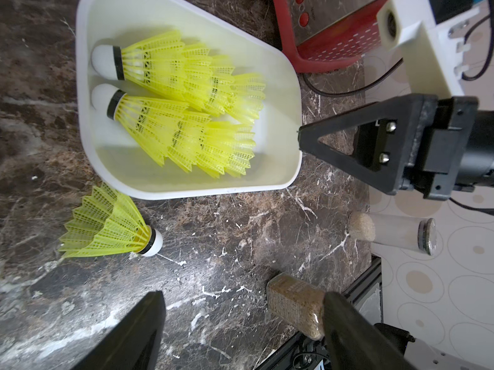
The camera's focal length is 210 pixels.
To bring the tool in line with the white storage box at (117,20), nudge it left.
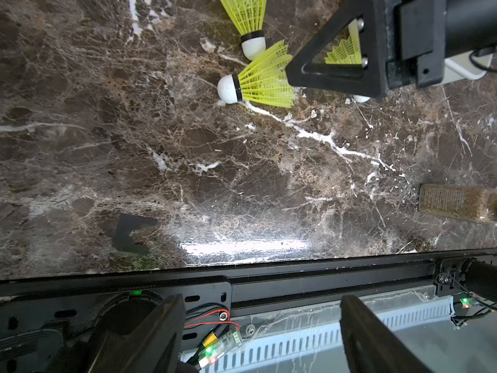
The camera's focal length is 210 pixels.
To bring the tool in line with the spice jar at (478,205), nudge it right.
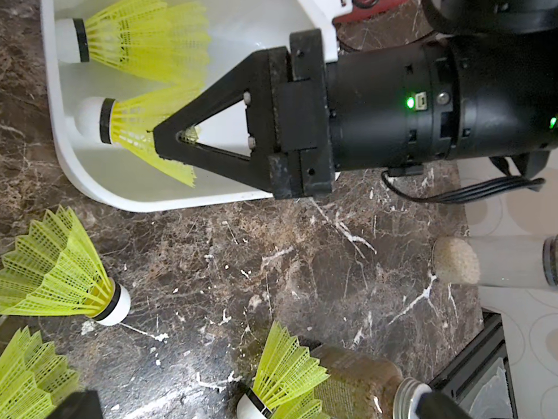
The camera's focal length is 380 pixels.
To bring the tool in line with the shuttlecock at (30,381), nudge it left.
